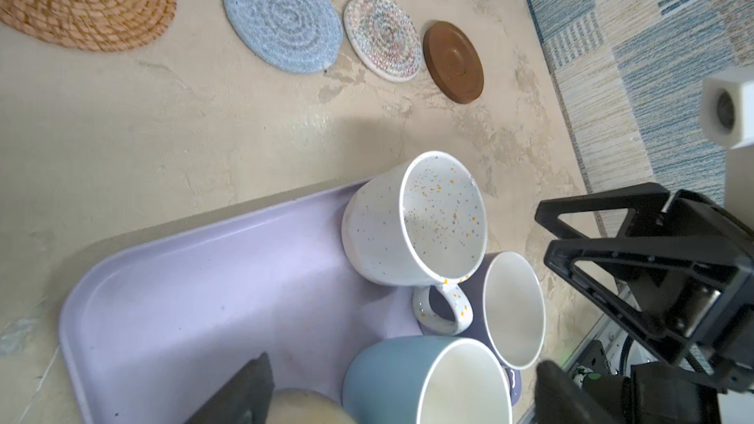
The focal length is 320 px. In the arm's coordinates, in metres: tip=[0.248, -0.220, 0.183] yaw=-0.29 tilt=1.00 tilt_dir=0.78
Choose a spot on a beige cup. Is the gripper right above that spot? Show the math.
Beige cup: at (303, 421)
Where the gripper would land: (248, 351)
Gap right in the image ≈ 0.008 m
Gap up in the image ≈ -0.026 m
Image right, in the arm's axes = (cos(yaw), sin(yaw)) = (cos(-0.29), sin(-0.29)) = (0.958, -0.286)
Image up, in the arm's axes = (-sin(yaw), cos(yaw)) = (0.286, 0.958)
Move = gap right * image right + gap up * image up = 0.008 * (0.958, -0.286) + (-0.026) * (0.286, 0.958) = (0.000, -0.027) m
New position = tip + move = (0.248, -0.220) + (0.000, -0.027) = (0.248, -0.247) m
Distance to move = sqrt(0.000^2 + (-0.027)^2) = 0.027 m
Lined up (within 0.02 m)? 0.027 >= 0.02, so no
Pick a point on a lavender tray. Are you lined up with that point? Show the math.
Lavender tray: at (248, 285)
Where the gripper would land: (248, 351)
Gap right in the image ≈ -0.007 m
Gap up in the image ≈ 0.041 m
Image right, in the arm's axes = (cos(yaw), sin(yaw)) = (cos(-0.29), sin(-0.29)) = (0.958, -0.286)
Image up, in the arm's axes = (-sin(yaw), cos(yaw)) = (0.286, 0.958)
Move = gap right * image right + gap up * image up = -0.007 * (0.958, -0.286) + 0.041 * (0.286, 0.958) = (0.005, 0.041) m
New position = tip + move = (0.248, -0.220) + (0.005, 0.041) = (0.253, -0.179) m
Distance to move = sqrt(0.005^2 + 0.041^2) = 0.041 m
Lined up (within 0.02 m)? 0.041 >= 0.02, so no
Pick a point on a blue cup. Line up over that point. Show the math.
Blue cup: at (425, 387)
Where the gripper would land: (248, 351)
Gap right in the image ≈ 0.064 m
Gap up in the image ≈ -0.015 m
Image right, in the arm's axes = (cos(yaw), sin(yaw)) = (cos(-0.29), sin(-0.29)) = (0.958, -0.286)
Image up, in the arm's axes = (-sin(yaw), cos(yaw)) = (0.286, 0.958)
Move = gap right * image right + gap up * image up = 0.064 * (0.958, -0.286) + (-0.015) * (0.286, 0.958) = (0.057, -0.033) m
New position = tip + move = (0.248, -0.220) + (0.057, -0.033) = (0.305, -0.253) m
Distance to move = sqrt(0.057^2 + (-0.033)^2) = 0.066 m
Lined up before the move (within 0.02 m)? 0.066 >= 0.02, so no
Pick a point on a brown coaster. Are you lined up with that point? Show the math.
Brown coaster: at (450, 55)
Where the gripper would land: (248, 351)
Gap right in the image ≈ 0.203 m
Gap up in the image ≈ 0.337 m
Image right, in the arm's axes = (cos(yaw), sin(yaw)) = (cos(-0.29), sin(-0.29)) = (0.958, -0.286)
Image up, in the arm's axes = (-sin(yaw), cos(yaw)) = (0.286, 0.958)
Move = gap right * image right + gap up * image up = 0.203 * (0.958, -0.286) + 0.337 * (0.286, 0.958) = (0.291, 0.265) m
New position = tip + move = (0.248, -0.220) + (0.291, 0.265) = (0.539, 0.045) m
Distance to move = sqrt(0.291^2 + 0.265^2) = 0.394 m
Lined up (within 0.02 m)? 0.394 >= 0.02, so no
